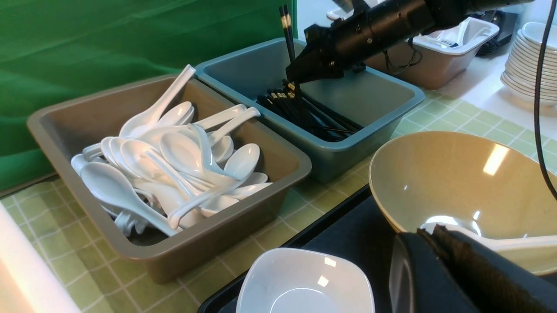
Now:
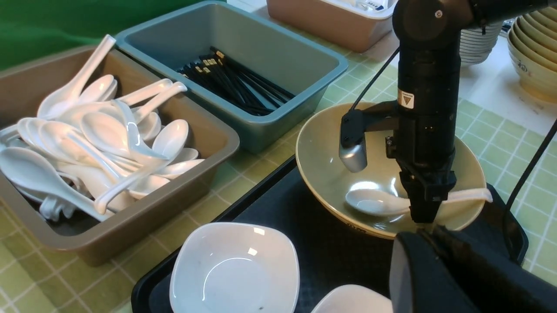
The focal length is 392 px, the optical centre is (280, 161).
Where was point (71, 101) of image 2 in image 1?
[151, 124]
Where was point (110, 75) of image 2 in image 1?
[188, 102]
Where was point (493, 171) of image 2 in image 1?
out of view
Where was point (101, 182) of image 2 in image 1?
[174, 199]
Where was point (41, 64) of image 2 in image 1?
[127, 90]
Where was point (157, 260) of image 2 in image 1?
[223, 283]
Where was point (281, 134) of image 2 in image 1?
[351, 165]
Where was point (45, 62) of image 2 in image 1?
[130, 88]
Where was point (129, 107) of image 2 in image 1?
[205, 130]
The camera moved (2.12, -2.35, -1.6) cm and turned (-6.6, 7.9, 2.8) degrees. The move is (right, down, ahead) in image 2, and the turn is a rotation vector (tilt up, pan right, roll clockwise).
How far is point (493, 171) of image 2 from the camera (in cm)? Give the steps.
In image 1: out of view, so can't triangulate
Depth ≈ 58.7 cm
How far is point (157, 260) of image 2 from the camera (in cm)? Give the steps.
In image 1: (223, 283)
Lens distortion: small
Without the rotation = (223, 283) rotated by (6.6, -7.9, -2.8) degrees = (174, 242)
Disparity in y = 242 - 260 = -18 px
Pixels from centre = 242 - 161 = 81 px
Depth = (focal length * move down - pixels from centre * move ahead) / disparity = (392 * (-2.35) - 81 * (-1.6)) / (-18) = (-921.2 - (-129.6)) / (-18) = -791.6 / (-18) = 44.0 cm
